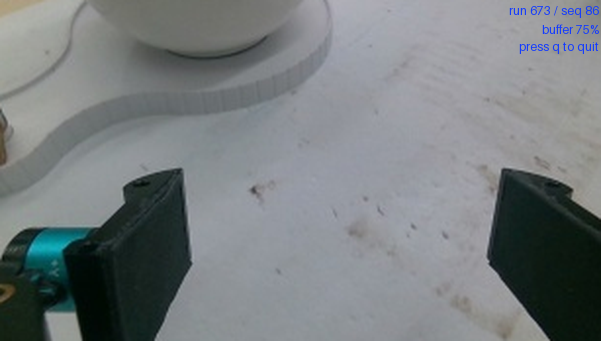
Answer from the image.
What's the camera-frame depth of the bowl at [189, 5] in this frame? Estimated at 201 millimetres.
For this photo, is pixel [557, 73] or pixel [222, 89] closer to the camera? Pixel [222, 89] is nearer.
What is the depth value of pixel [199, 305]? The depth is 164 millimetres.
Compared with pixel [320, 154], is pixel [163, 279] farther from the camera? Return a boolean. False
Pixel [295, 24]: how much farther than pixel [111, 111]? About 51 millimetres further away.
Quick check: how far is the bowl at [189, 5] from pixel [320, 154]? Straight line: 94 millimetres.
